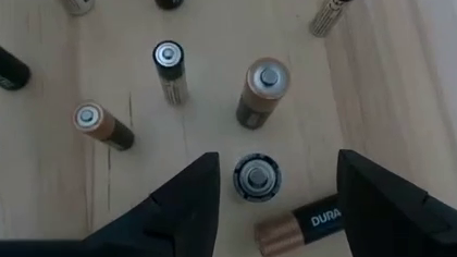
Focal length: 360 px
The Euclidean distance from the gripper fingertips to the copper battery at <98, 124> is 5.5 cm.
The gripper-frame vertical offset from the gripper line to the silver battery at <168, 52> comes out to 3.2 cm up.
The side of the gripper that the silver battery at <168, 52> is on is the left.
The silver battery at <168, 52> lies ahead of the gripper tips, along the gripper axis, by 1.7 cm.
